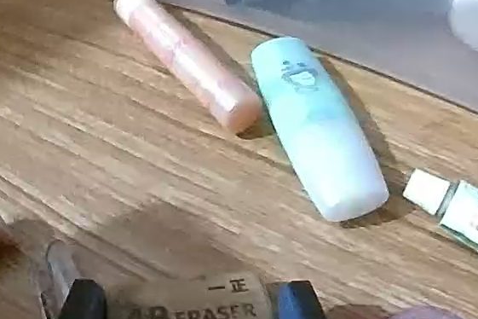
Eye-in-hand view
From the camera's view, which of left or right makes the statement 'the pink tube near x=181, y=58 lies to the ___ of the mint tube near x=318, y=130' untrue?
Answer:
right
Between the pink tube near x=181, y=58 and the mint tube near x=318, y=130, which would min() with key set to pixel x return, the pink tube near x=181, y=58 or the mint tube near x=318, y=130?
Answer:
the pink tube
